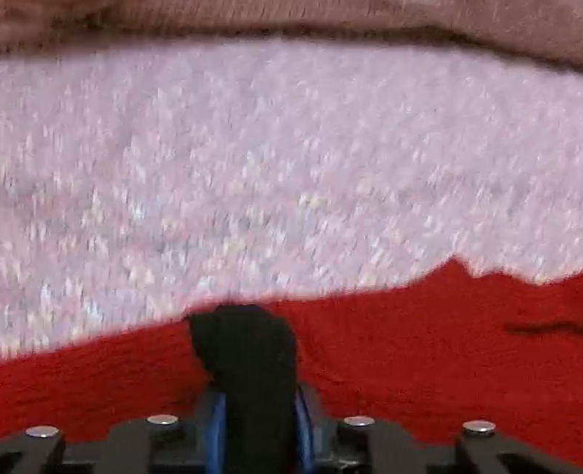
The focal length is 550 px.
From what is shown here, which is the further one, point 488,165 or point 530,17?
point 530,17

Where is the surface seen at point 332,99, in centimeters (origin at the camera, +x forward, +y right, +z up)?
(39.5, 3.0, 10.1)

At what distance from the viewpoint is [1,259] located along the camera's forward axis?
0.23 meters

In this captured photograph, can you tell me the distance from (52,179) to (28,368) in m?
0.15

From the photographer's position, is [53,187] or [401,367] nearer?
[401,367]

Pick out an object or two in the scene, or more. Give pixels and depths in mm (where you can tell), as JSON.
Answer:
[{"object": "pink bed", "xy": [188, 189], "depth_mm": 289}, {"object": "red sweater", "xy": [481, 394]}]

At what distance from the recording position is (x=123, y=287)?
8.88 inches

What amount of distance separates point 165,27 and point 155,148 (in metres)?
0.20

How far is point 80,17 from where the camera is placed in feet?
1.44

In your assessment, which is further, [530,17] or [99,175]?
[530,17]

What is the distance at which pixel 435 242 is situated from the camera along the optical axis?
0.28m

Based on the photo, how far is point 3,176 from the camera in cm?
27.4

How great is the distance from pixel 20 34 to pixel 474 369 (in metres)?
0.44

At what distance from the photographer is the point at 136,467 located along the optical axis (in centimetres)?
8.0

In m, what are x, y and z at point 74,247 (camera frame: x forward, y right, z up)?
(0.240, -0.100, -0.004)

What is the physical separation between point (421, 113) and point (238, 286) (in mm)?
231

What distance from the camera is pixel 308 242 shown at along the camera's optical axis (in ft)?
0.88

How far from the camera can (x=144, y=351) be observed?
173mm
